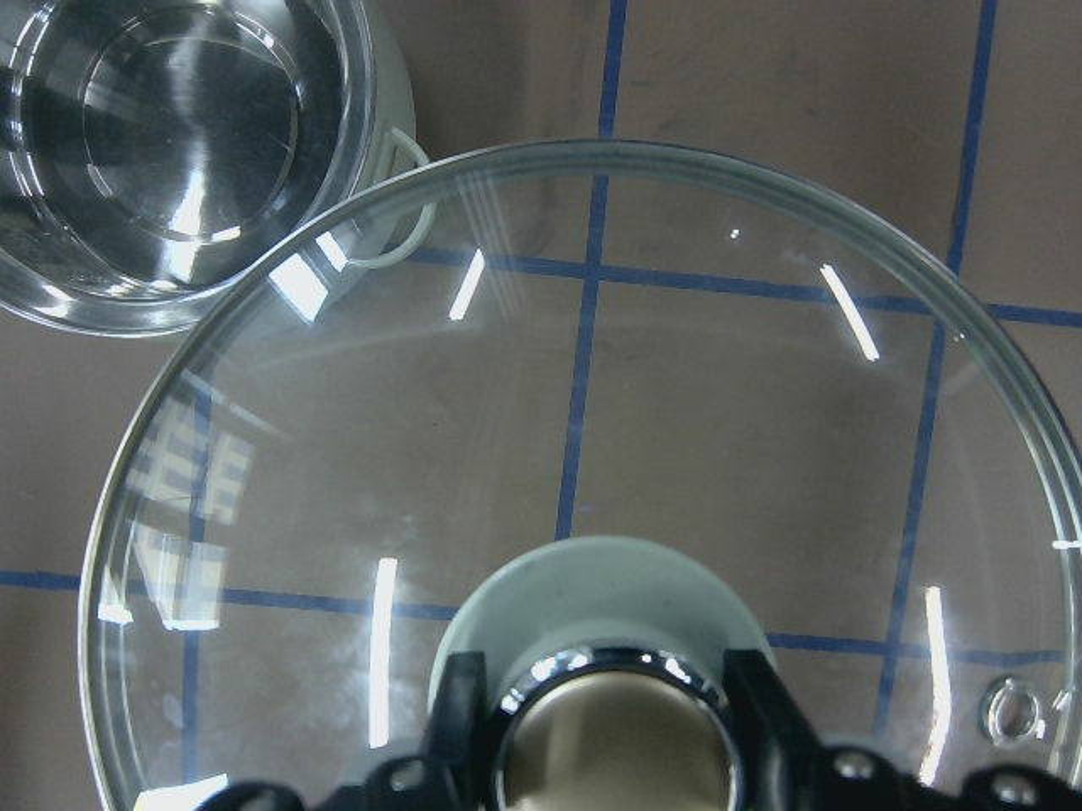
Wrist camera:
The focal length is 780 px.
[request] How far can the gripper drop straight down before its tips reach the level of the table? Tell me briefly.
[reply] The tool tip's height over the table is 35.8 centimeters.
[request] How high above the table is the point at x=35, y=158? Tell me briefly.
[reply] The point at x=35, y=158 is 5.3 centimeters above the table.
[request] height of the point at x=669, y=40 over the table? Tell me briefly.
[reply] Relative to the table, the height of the point at x=669, y=40 is 0.0 centimeters.
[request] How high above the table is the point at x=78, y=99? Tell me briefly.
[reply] The point at x=78, y=99 is 4.2 centimeters above the table.
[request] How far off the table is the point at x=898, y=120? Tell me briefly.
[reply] Relative to the table, the height of the point at x=898, y=120 is 0.0 centimeters.
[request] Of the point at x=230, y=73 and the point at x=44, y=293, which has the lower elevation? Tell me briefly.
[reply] The one that's lower is the point at x=230, y=73.
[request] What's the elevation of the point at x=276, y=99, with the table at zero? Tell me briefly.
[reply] Measured up from the table, the point at x=276, y=99 is at 4.3 centimeters.
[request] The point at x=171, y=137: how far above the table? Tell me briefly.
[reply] The point at x=171, y=137 is 4.0 centimeters above the table.
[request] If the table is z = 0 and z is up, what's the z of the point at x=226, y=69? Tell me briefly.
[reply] The point at x=226, y=69 is 4.0 centimeters above the table.
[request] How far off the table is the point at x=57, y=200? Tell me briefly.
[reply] The point at x=57, y=200 is 5.3 centimeters above the table.
